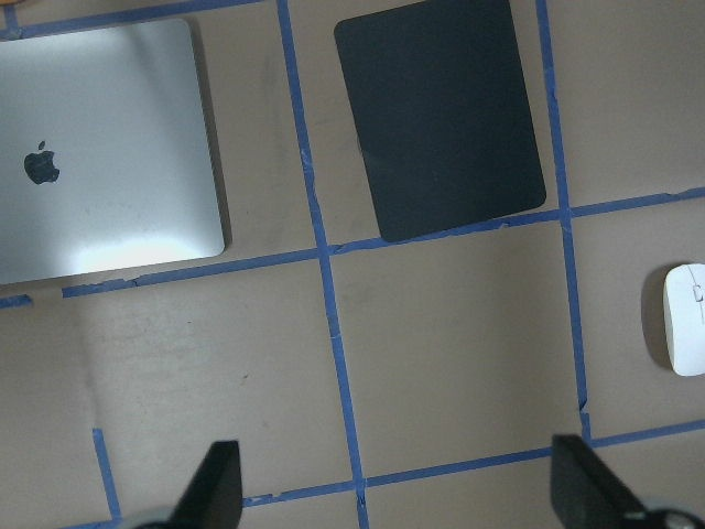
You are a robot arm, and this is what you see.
How far must the fingertips go to be at the mouse? Measure in inches. Leave out the unit.
17.7
